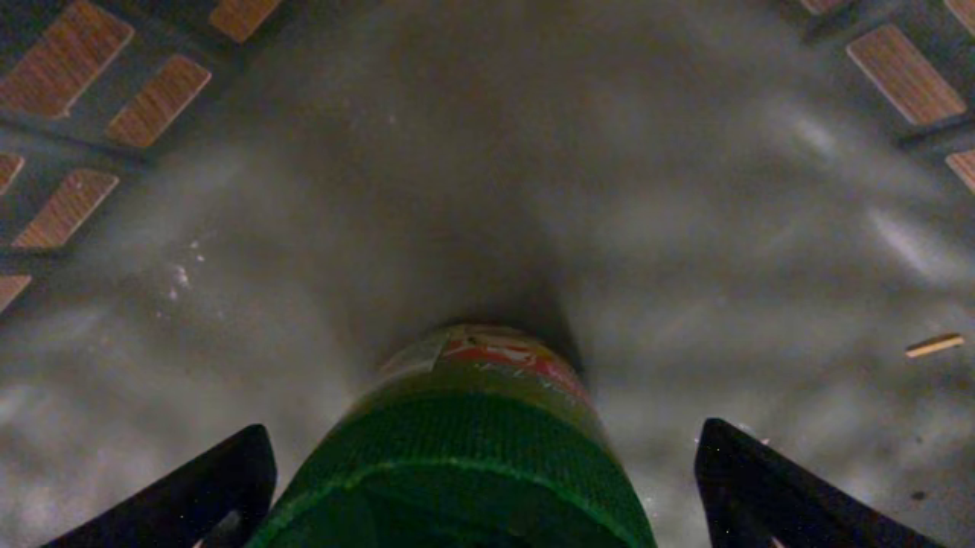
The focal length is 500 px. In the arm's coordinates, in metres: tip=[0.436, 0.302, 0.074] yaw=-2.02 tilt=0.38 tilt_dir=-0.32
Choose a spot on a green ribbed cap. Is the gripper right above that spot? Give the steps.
Green ribbed cap: at (463, 472)
Going straight down, the gripper lands at: (483, 450)
Error right in the image: about 0.000 m
Error up in the image: about 0.010 m, after correcting for the viewing angle (in raw pixels, the point is below the landing spot)
Image right, in the arm's axes = (cos(yaw), sin(yaw)) = (cos(-2.02), sin(-2.02)) = (-0.434, -0.901)
Image up, in the arm's axes = (-sin(yaw), cos(yaw)) = (0.901, -0.434)
Move = error right * image right + error up * image up = 0.000 * (-0.434, -0.901) + 0.010 * (0.901, -0.434) = (0.009, -0.004) m
New position = tip + move = (0.436, 0.302) + (0.009, -0.004) = (0.445, 0.298) m
Length of the move = sqrt(0.009^2 + (-0.004)^2) = 0.010 m
Lined up (within 0.02 m)? 0.010 < 0.02, so yes
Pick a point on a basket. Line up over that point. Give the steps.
Basket: at (687, 198)
Going straight down, the gripper lands at: (483, 450)
Error right in the image: about 0.055 m
Error up in the image: about 0.052 m
Image right, in the arm's axes = (cos(yaw), sin(yaw)) = (cos(-2.02), sin(-2.02)) = (-0.434, -0.901)
Image up, in the arm's axes = (-sin(yaw), cos(yaw)) = (0.901, -0.434)
Move = error right * image right + error up * image up = 0.055 * (-0.434, -0.901) + 0.052 * (0.901, -0.434) = (0.023, -0.072) m
New position = tip + move = (0.436, 0.302) + (0.023, -0.072) = (0.459, 0.230) m
Length of the move = sqrt(0.023^2 + (-0.072)^2) = 0.076 m
Lined up before the move (within 0.02 m)? 0.076 >= 0.02, so no
